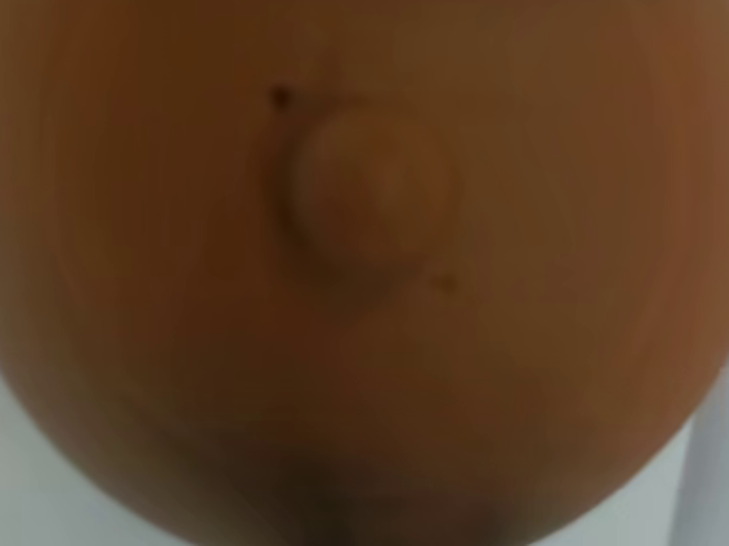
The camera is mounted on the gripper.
Query: Compare the point at (646,526) with the point at (107,543): which one is closer to the camera?
Result: The point at (107,543)
Query: If I drew a straight line from the point at (646,526) to the point at (107,543), how long would it be?
Result: 313 mm
Query: Give me the depth of the point at (373,497).
Result: 114 mm
Query: what is distance between the point at (669,514) and the point at (373,497)
Result: 454 mm
Query: How far does the camera sit from the point at (669,514)?
Result: 536 mm
